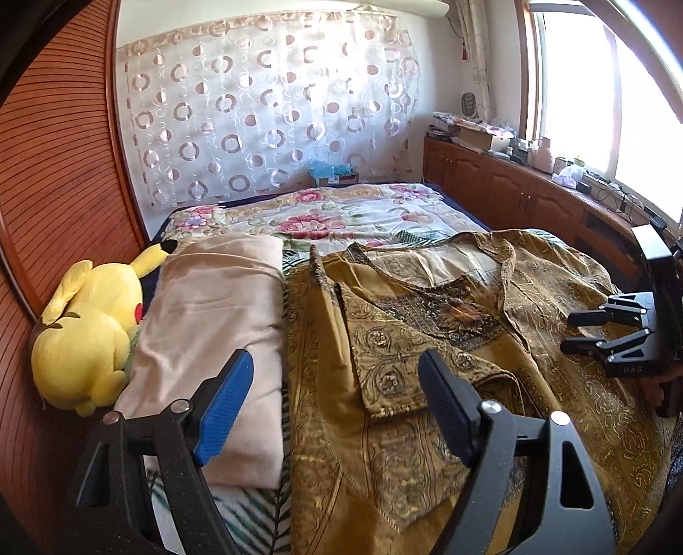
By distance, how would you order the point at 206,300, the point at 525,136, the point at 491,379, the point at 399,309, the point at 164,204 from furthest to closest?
the point at 164,204
the point at 525,136
the point at 399,309
the point at 206,300
the point at 491,379

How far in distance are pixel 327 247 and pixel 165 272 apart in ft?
2.051

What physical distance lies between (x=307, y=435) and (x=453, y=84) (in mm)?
2537

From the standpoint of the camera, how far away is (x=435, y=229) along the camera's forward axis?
3.235ft

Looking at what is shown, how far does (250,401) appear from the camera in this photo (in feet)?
0.495

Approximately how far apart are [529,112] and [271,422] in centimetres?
214.4

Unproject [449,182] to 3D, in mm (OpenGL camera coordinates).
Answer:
(872, 796, -1763)

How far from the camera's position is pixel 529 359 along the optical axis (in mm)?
175

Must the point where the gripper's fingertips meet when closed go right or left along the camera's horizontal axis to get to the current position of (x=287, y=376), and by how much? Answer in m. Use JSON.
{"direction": "left", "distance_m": 0.035}

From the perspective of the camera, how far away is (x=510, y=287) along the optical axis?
268 mm

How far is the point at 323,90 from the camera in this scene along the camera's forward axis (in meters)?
1.475

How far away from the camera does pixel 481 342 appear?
21.0 cm

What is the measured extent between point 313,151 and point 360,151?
36.3 cm

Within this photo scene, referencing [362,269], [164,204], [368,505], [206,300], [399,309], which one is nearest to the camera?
[368,505]

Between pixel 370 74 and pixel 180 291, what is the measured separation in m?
2.021

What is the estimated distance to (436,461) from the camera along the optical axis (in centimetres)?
13.3

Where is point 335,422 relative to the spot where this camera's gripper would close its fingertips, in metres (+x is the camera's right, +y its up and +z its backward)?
(0.001, -0.054, -0.028)

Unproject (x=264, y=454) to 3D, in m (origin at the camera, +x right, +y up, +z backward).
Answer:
(-0.043, -0.101, -0.132)

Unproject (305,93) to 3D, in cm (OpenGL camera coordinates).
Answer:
(-20.3, 134.2, -146.4)

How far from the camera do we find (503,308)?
0.223 meters

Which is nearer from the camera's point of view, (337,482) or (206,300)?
(337,482)

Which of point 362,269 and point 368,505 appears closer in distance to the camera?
point 368,505

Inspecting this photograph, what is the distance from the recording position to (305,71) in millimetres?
1357

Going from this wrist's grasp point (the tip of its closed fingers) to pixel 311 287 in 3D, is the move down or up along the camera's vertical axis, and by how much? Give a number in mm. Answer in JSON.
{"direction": "up", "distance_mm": 35}

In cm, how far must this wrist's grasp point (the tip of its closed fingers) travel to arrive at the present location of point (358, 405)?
5.8

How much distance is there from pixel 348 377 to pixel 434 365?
0.094 metres
